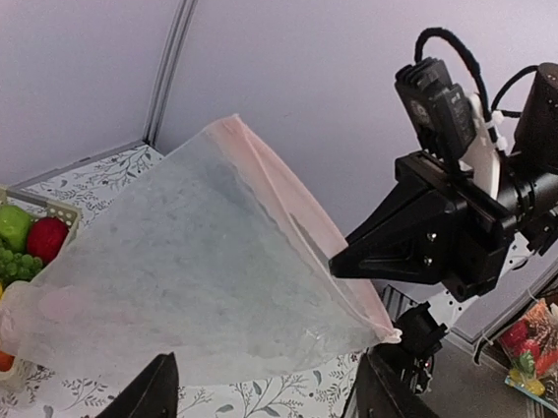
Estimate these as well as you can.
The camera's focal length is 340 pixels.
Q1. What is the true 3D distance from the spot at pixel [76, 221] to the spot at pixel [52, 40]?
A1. They're about 331 mm apart.

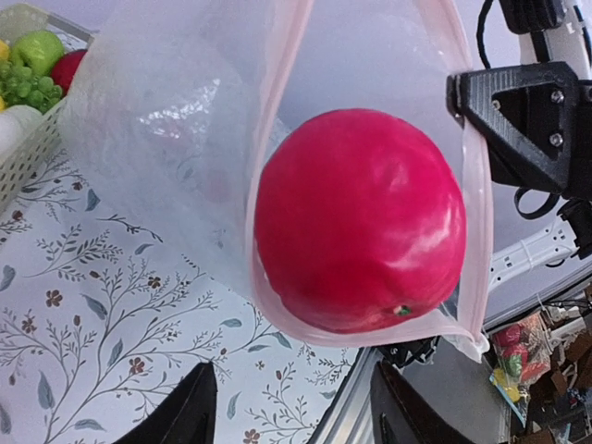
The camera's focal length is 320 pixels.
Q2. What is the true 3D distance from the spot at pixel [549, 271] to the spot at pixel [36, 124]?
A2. They're about 887 mm apart.

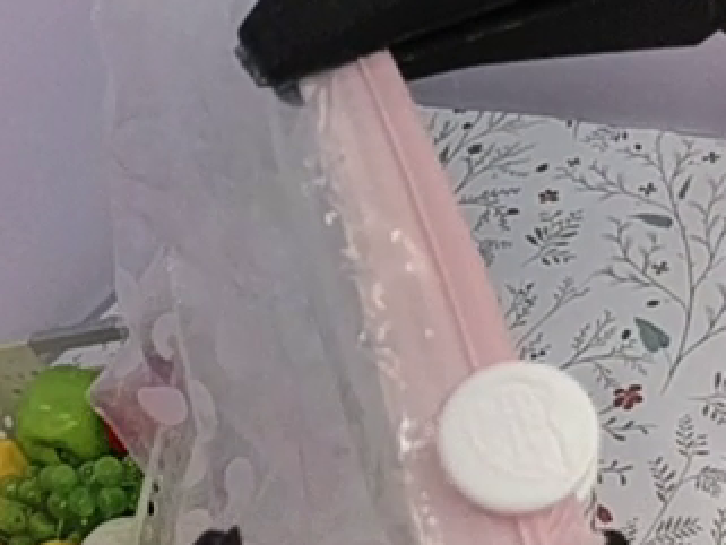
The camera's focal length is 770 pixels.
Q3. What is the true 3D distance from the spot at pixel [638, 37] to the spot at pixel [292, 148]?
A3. They're about 62 mm apart.

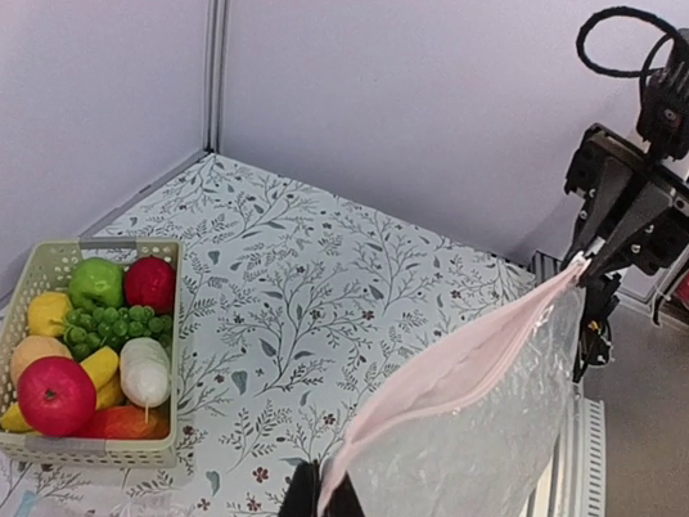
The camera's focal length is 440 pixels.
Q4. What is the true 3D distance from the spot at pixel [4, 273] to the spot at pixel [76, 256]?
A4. They're about 132 mm apart.

